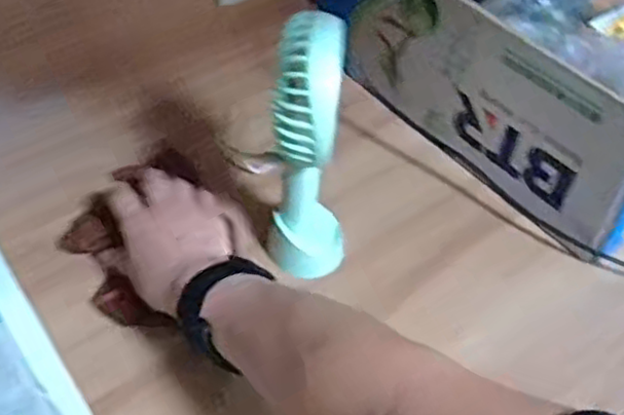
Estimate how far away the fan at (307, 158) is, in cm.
51.5
